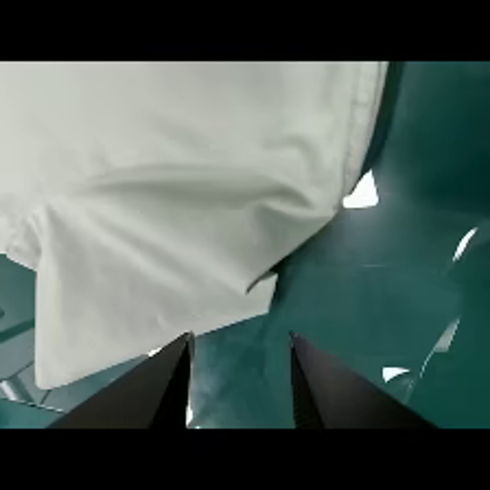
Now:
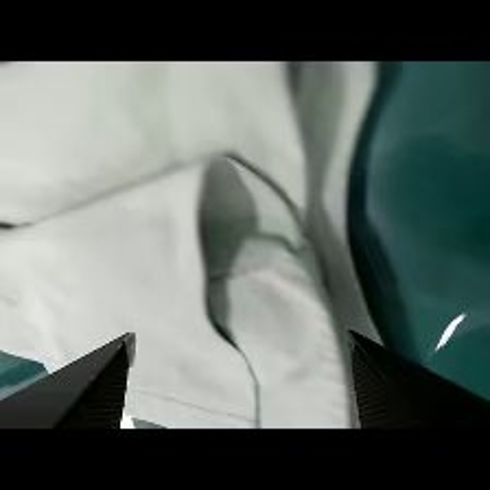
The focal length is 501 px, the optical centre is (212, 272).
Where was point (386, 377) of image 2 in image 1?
on the gripper
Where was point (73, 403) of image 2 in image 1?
on the gripper
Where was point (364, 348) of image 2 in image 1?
on the gripper
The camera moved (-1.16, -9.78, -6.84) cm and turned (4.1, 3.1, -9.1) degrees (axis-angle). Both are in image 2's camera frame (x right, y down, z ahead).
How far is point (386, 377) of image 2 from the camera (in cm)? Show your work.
In image 1: it moves with the camera, so can't triangulate
Depth by eye ≈ 14.5 cm
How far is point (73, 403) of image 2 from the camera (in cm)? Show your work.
In image 1: it moves with the camera, so can't triangulate
Depth by eye ≈ 12.3 cm
